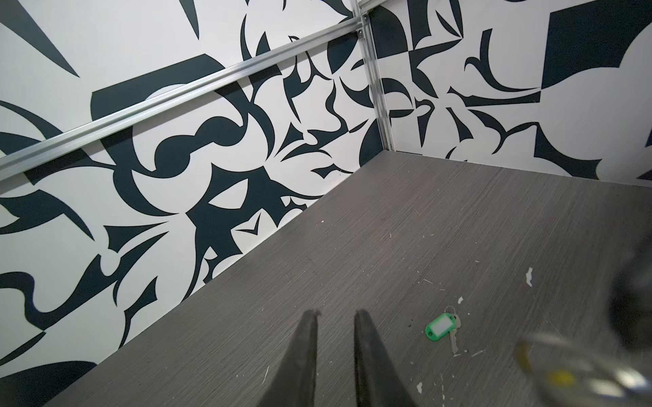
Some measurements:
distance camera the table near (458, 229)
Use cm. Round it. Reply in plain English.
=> It's 48 cm away.
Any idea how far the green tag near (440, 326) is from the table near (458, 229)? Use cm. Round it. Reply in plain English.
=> Roughly 21 cm.
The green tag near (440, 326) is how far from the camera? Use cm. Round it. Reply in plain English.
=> 34 cm from the camera.
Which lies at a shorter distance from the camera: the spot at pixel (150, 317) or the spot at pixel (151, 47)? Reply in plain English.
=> The spot at pixel (151, 47) is the nearer one.
